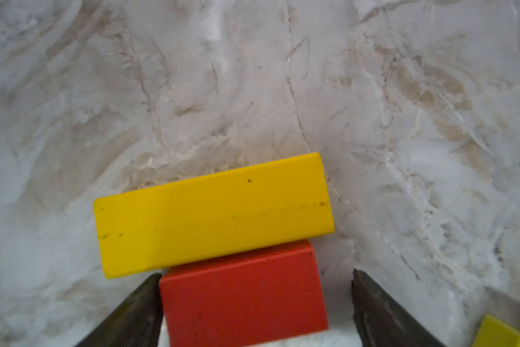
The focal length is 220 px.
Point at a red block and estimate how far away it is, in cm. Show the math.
Pixel: (246, 295)
Edge pixels: (165, 315), (320, 284)
Size in pixels = √((320 - 165)² + (315 - 284)²) = 158 px
Physical size ≈ 5.6 cm
Distance = focal length · physical size / size in pixels = 220 · 5.6 / 158 = 7.8 cm
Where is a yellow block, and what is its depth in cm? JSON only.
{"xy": [213, 214], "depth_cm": 8.4}
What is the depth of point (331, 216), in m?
0.083
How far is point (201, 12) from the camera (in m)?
0.102
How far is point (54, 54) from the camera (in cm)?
10.2
